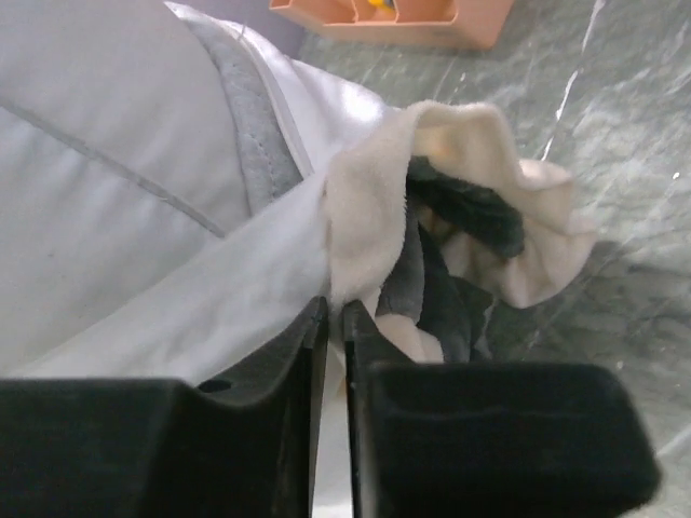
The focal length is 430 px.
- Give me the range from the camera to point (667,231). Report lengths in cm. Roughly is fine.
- 20 cm
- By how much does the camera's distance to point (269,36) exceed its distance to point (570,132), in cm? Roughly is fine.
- 42 cm
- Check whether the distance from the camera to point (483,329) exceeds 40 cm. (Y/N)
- N
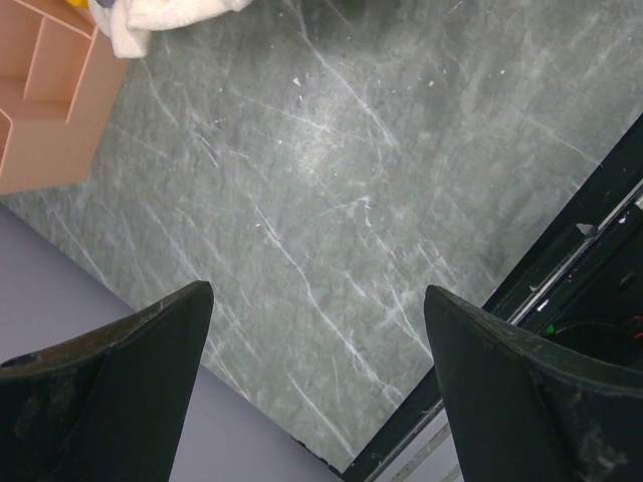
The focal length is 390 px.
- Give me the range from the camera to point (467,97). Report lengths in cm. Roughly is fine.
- 26 cm
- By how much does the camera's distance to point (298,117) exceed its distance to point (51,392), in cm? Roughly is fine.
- 24 cm
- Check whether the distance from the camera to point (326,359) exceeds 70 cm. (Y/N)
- N
